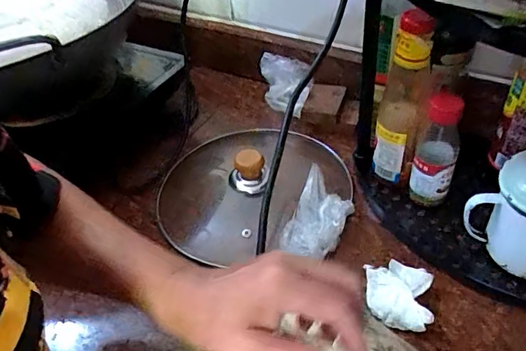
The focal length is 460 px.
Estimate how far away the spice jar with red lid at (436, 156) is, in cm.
50.1
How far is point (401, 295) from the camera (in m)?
0.438
